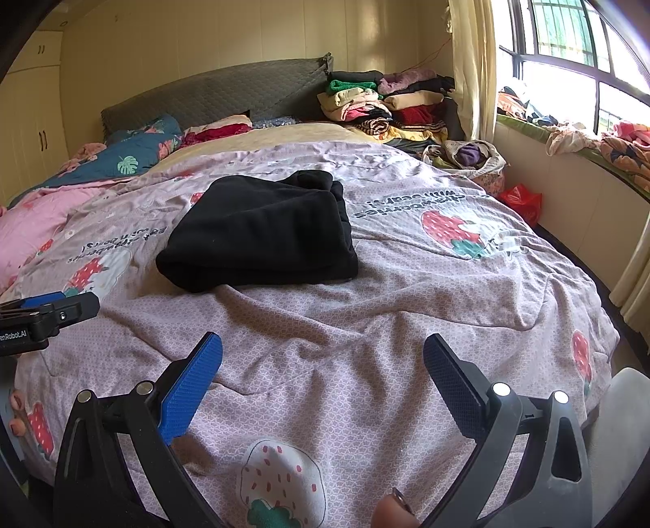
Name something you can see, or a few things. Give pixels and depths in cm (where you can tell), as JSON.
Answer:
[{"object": "red bag", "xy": [522, 201], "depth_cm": 105.6}, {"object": "pink blanket", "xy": [37, 219]}, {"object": "grey headboard", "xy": [228, 94], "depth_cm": 155.9}]

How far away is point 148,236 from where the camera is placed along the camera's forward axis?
33.9cm

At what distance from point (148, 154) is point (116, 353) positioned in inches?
47.58

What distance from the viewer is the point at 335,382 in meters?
0.15

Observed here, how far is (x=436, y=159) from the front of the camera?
1265mm

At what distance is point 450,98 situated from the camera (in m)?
1.35

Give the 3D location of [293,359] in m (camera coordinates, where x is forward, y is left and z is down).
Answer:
(0.165, 0.021, 0.065)

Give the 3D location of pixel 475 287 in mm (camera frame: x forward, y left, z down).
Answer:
(194, -137, 19)

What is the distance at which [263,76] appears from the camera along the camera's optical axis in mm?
1554

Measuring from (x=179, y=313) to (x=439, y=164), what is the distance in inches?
58.67

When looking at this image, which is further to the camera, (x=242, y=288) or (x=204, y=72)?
(x=204, y=72)

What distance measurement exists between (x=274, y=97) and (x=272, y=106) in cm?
8.1

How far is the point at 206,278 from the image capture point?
0.22m

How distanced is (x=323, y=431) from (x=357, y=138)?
41.36 inches

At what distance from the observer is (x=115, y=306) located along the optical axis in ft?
0.68

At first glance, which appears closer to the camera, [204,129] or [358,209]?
[358,209]

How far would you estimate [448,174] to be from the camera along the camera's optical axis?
1.728 ft

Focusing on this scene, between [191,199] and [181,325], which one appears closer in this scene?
[181,325]
